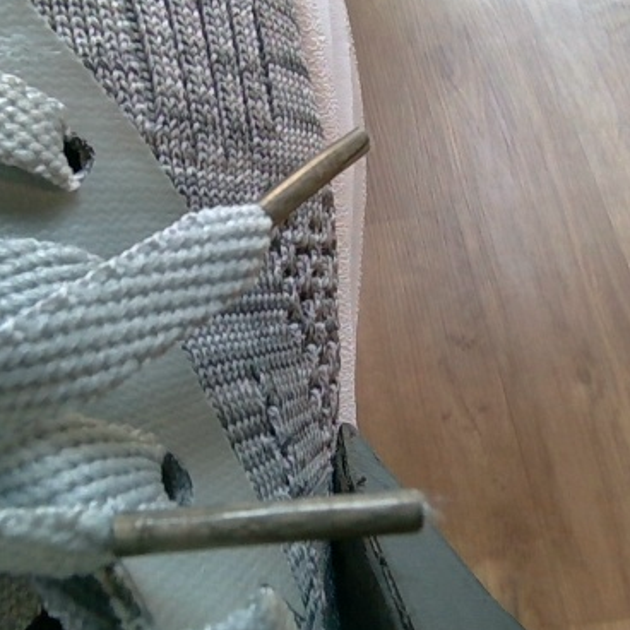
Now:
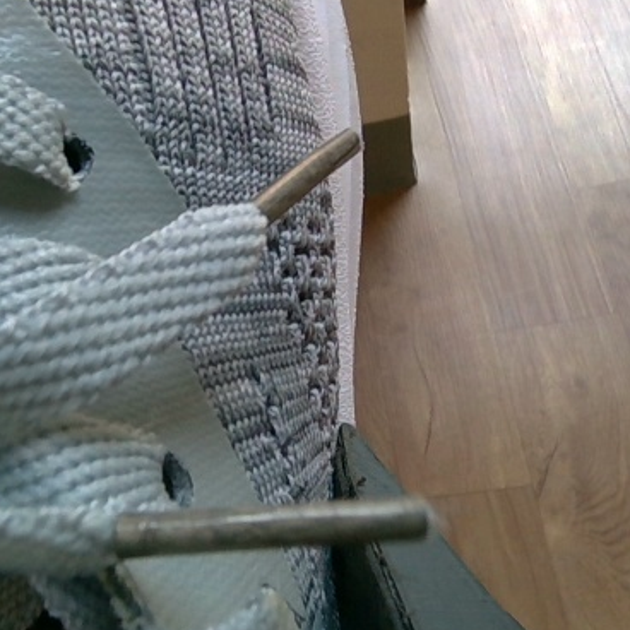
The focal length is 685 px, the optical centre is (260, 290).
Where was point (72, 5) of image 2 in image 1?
moved
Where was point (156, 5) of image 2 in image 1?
moved
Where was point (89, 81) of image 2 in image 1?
moved
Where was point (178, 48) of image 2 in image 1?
moved
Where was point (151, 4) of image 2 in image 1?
moved
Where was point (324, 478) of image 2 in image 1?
on the gripper
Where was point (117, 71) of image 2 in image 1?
moved
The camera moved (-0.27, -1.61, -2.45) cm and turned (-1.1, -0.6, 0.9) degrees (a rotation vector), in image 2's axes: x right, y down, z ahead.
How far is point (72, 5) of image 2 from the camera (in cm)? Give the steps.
In image 1: it moved, so can't triangulate
Depth ≈ 7.7 cm
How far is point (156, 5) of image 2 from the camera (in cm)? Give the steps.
In image 1: it moved, so can't triangulate
Depth ≈ 8.2 cm
